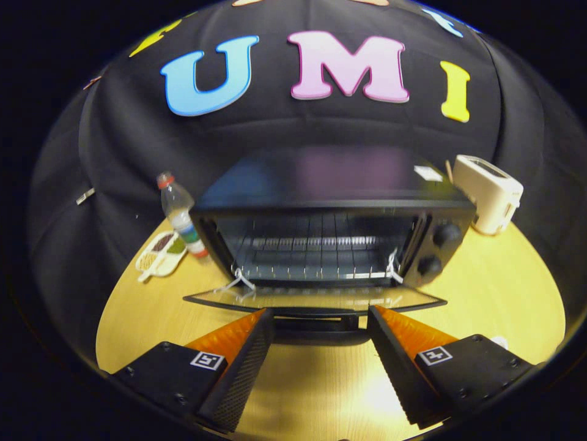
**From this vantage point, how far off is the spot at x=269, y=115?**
51.8 centimeters from the camera.

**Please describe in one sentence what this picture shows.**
A wide-angle view shows a two-fingered gripper in front of a black toaster oven with its door open on a light wooden table, with a plastic bottle and a small dish to the left, a white toaster to the right, and colourful letters on a black cloth behind.

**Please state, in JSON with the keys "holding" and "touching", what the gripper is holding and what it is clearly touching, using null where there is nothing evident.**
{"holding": null, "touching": null}

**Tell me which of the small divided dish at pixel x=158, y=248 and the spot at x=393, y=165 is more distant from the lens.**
The small divided dish at pixel x=158, y=248 is more distant.

